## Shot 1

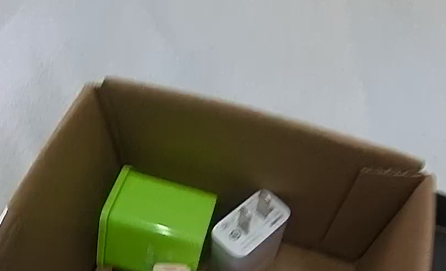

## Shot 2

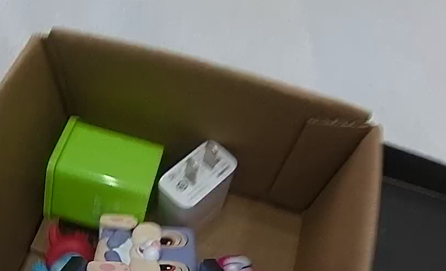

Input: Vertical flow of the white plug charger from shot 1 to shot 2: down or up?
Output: up
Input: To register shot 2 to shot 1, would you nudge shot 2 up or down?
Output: down
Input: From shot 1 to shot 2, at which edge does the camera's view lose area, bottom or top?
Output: top
